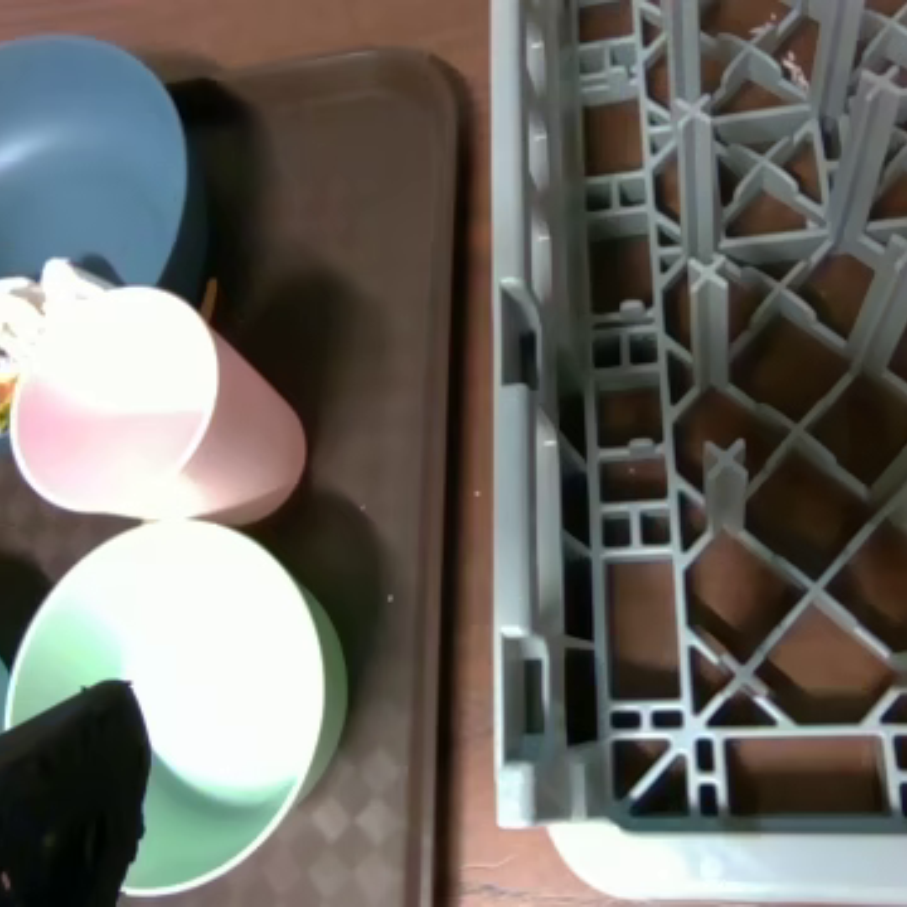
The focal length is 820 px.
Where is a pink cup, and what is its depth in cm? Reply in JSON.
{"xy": [154, 429], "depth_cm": 29.8}
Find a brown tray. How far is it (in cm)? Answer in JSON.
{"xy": [323, 134], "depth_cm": 38.1}
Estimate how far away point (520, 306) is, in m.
0.233
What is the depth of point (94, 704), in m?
0.086
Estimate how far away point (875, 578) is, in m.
0.277
